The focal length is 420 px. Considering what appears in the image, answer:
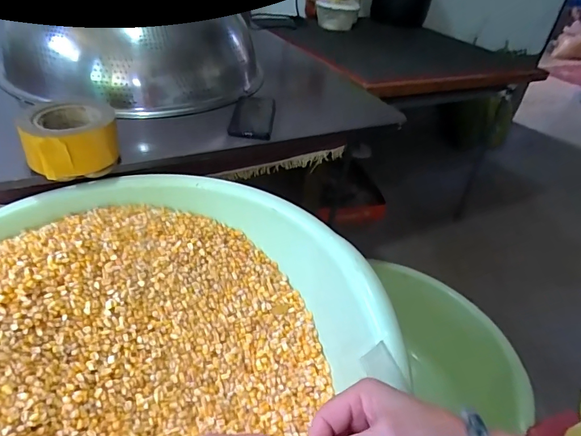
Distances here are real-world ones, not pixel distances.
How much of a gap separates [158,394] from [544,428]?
513mm

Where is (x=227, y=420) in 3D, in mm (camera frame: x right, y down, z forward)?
(-79, 250, 517)

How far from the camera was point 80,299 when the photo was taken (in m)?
0.522

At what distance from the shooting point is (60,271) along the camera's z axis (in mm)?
526

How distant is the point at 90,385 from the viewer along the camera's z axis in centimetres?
47.9

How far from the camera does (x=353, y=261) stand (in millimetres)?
498

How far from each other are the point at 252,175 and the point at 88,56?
397 millimetres

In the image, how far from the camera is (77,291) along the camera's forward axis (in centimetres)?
52.4

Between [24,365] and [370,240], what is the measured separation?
4.162 ft

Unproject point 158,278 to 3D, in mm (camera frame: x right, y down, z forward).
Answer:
(-184, 83, 574)

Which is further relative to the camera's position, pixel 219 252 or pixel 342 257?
pixel 219 252

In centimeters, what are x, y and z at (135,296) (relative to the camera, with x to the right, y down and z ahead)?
(-20.7, 10.5, 55.2)

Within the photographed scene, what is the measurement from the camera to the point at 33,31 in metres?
0.721

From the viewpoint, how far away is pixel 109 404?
18.85 inches

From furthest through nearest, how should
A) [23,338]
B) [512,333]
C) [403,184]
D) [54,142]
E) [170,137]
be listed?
[403,184] > [512,333] > [170,137] > [54,142] > [23,338]

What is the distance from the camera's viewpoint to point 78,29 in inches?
30.69

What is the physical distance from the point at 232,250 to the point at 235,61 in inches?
18.97

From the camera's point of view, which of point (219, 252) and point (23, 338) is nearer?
point (23, 338)

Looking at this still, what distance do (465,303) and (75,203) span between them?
0.891m

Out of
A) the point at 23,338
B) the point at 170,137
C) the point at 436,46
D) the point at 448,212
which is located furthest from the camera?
the point at 448,212

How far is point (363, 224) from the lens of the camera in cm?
162.4

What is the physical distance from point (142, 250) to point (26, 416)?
9.24 inches

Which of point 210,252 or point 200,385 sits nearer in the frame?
point 200,385
